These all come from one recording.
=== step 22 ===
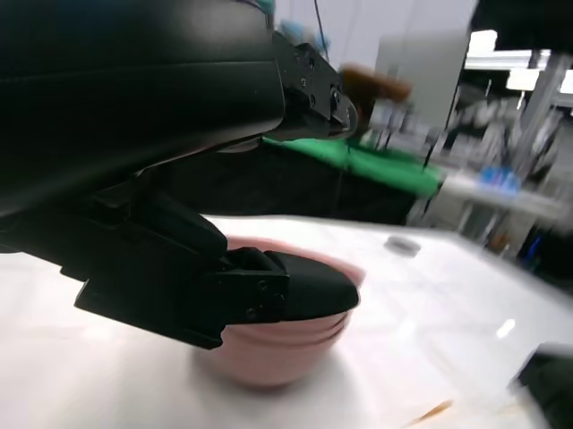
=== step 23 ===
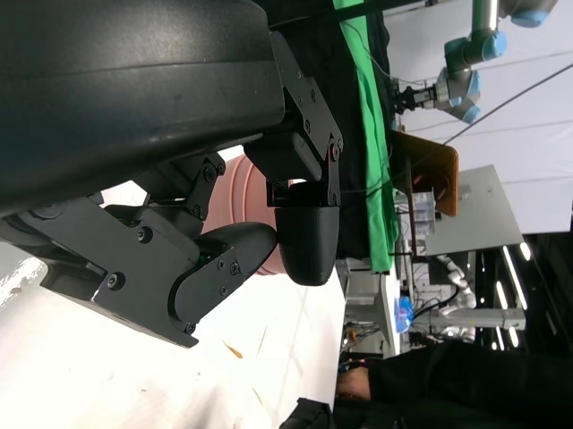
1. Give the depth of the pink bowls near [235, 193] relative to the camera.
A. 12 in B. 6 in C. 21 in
A
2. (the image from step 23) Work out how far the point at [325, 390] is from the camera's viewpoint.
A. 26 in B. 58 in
A
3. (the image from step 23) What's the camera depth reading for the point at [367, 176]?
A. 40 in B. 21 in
A
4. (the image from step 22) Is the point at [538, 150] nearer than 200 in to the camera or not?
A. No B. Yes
B
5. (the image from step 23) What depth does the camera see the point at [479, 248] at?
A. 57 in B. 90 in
A
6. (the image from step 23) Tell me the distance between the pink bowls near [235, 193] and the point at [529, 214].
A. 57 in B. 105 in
B
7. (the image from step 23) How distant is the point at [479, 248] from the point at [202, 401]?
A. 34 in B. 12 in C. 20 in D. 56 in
D
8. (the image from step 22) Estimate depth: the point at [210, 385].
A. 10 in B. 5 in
A
